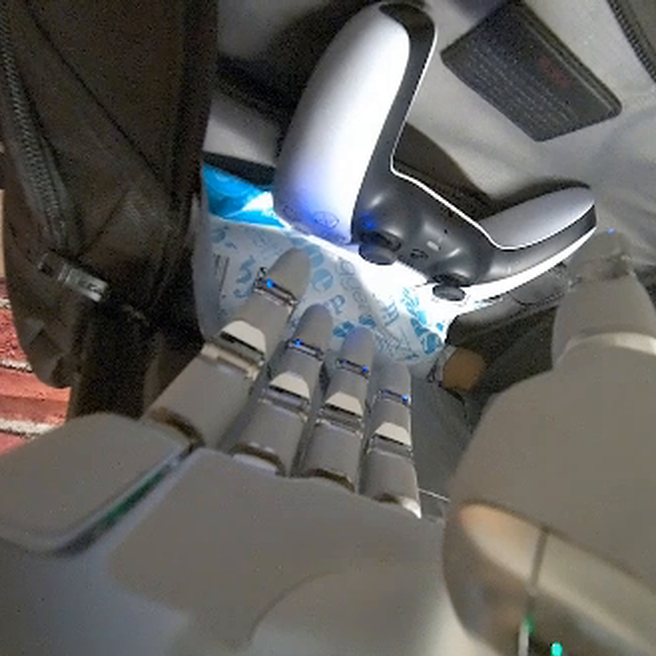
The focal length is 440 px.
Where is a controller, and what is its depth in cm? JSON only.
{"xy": [345, 198], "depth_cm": 18.1}
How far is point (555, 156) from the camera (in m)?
0.208
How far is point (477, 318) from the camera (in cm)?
34.7
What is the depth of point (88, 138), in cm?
15.1
